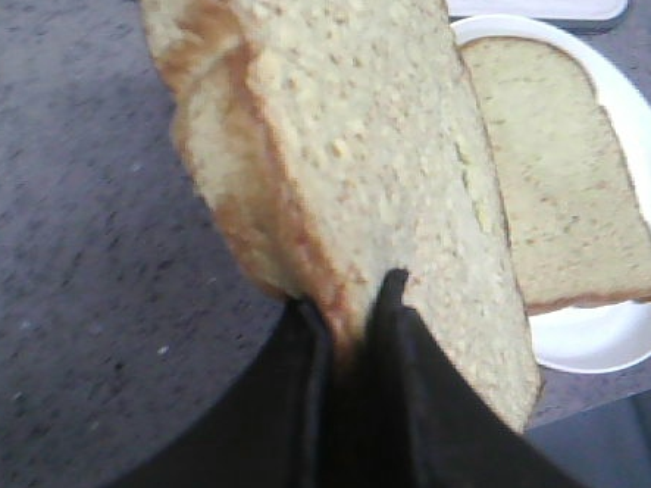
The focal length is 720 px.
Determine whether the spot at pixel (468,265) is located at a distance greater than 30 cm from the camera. no
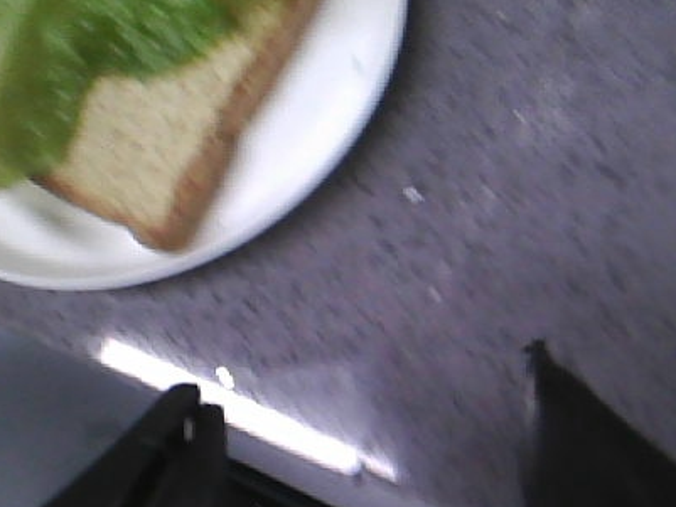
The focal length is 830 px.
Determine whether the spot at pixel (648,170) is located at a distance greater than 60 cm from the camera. no
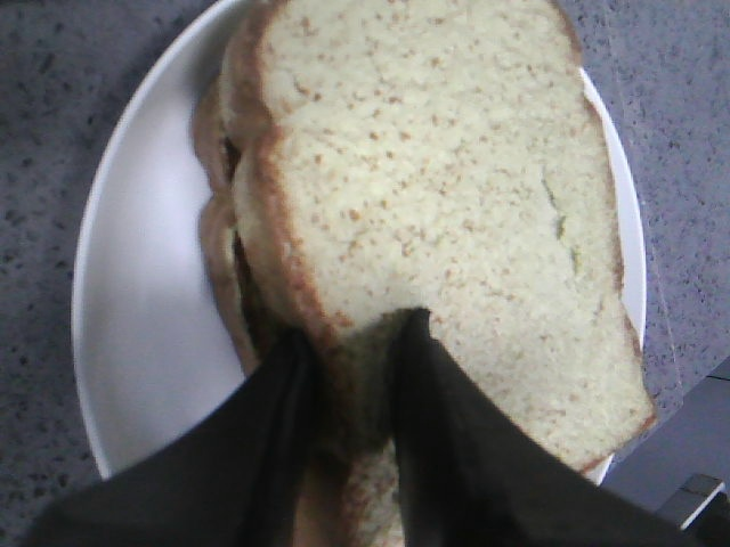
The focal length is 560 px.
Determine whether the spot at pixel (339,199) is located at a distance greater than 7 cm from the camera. yes
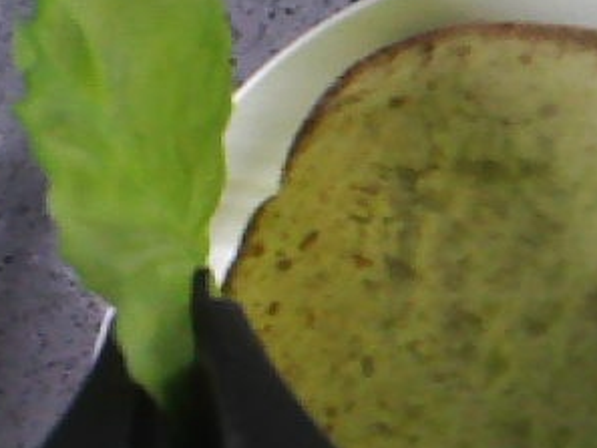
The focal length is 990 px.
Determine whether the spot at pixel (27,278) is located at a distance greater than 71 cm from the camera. no
